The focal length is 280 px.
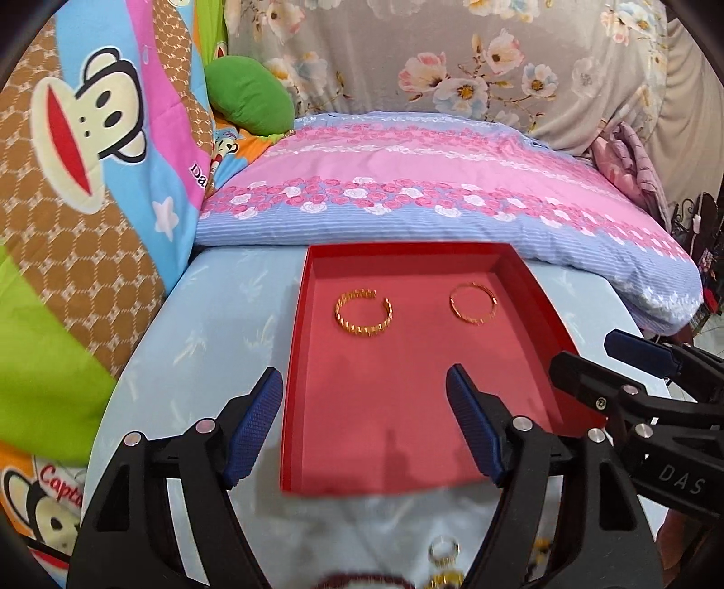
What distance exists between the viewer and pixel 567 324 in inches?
10.55

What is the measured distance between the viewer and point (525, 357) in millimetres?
241

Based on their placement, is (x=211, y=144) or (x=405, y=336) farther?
(x=211, y=144)

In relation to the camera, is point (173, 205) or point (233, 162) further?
point (233, 162)

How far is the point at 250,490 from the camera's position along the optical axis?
161 mm

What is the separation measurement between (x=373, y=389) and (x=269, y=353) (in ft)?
0.347

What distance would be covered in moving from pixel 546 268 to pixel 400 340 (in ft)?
0.844

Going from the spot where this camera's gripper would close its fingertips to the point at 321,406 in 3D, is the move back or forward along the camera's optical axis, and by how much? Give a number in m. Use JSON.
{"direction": "forward", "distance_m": 0.085}

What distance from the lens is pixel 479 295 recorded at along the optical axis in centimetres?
30.5

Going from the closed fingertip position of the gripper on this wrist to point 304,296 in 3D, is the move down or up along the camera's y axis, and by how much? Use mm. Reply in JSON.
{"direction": "up", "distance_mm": 32}

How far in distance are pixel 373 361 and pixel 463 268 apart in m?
0.165

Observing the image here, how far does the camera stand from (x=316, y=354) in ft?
0.827

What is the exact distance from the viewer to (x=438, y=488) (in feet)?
0.539

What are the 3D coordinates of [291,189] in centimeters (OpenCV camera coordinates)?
(-11.8, -17.3, 42.9)

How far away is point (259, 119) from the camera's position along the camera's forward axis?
62.1 centimetres

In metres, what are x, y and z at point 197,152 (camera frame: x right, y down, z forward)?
(-0.296, -0.256, 0.389)

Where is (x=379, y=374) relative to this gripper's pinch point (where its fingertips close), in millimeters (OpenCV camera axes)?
(16, 35, 107)

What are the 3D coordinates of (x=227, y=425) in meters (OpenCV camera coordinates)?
(-0.043, 0.042, 0.075)

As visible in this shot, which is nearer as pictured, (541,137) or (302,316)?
(302,316)

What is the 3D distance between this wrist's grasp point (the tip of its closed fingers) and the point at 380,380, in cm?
11.1

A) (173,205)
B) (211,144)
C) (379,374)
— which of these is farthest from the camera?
(211,144)

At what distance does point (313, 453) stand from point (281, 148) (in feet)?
2.242

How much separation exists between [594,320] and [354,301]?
1.028ft

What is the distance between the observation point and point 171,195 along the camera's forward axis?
306 millimetres

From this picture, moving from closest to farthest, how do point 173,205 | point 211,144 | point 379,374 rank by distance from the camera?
point 379,374, point 173,205, point 211,144

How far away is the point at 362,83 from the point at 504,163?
23.86 inches

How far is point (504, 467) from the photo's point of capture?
0.195ft
